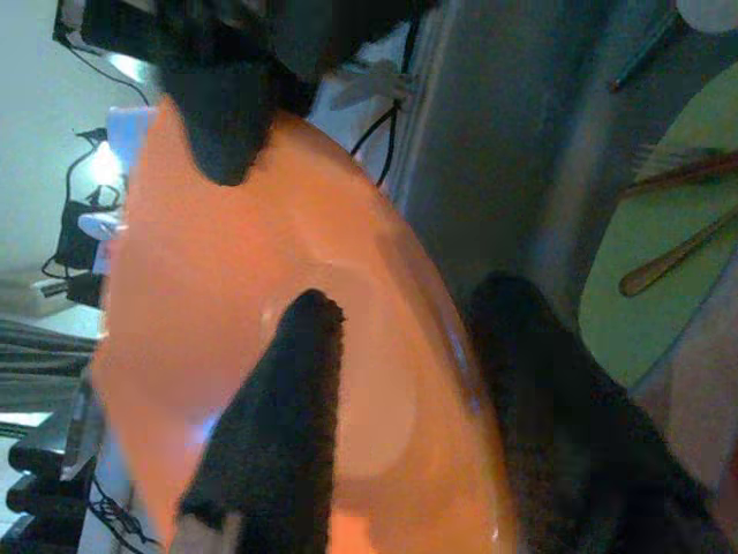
depth separation the spot at pixel (x=444, y=381) to the spot at pixel (x=675, y=28) - 31 centimetres
the spot at pixel (x=541, y=328) distance from lens - 8 centimetres
viewer distance to the spot at pixel (x=512, y=317) - 8 centimetres
estimated depth of the spot at pixel (x=128, y=336) - 23 centimetres
the spot at pixel (x=144, y=395) range from camera - 24 centimetres
estimated 3D distance, the spot at pixel (x=675, y=28) to the spot at pixel (x=699, y=195) - 16 centimetres
